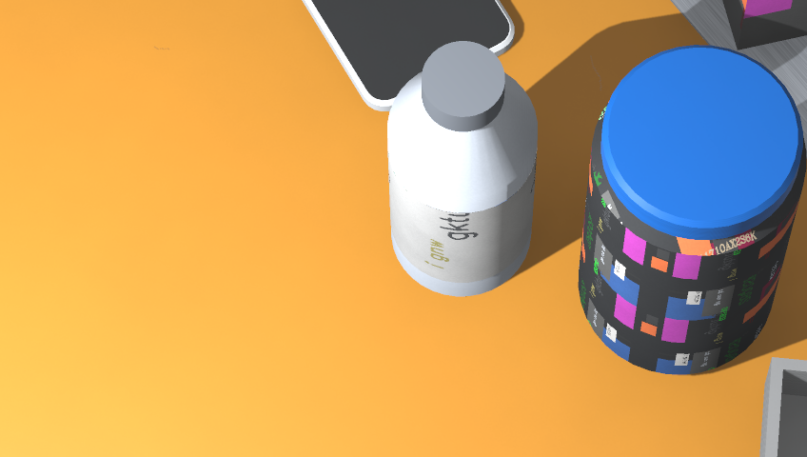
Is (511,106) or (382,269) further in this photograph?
(382,269)

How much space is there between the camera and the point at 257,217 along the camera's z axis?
130.3 cm

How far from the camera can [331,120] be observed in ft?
4.328

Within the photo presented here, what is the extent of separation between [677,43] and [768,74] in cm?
17.3

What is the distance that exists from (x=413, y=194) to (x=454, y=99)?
6.0 centimetres

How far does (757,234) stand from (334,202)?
21.4 centimetres

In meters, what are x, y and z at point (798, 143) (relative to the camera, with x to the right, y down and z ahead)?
(0.139, -0.030, 1.150)

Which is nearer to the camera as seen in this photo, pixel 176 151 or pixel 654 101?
pixel 654 101

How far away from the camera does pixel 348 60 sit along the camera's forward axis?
1.320 m

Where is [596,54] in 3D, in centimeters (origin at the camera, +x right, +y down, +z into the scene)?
(7.8, -7.1, 132.9)

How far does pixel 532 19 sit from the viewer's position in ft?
4.381

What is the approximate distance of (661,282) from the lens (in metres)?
1.185

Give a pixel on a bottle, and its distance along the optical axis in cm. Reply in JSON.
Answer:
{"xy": [462, 171], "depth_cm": 119.0}

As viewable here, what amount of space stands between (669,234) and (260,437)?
0.204m

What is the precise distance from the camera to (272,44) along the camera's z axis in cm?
133.2

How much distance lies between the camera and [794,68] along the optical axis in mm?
1324

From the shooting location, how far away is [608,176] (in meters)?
1.156
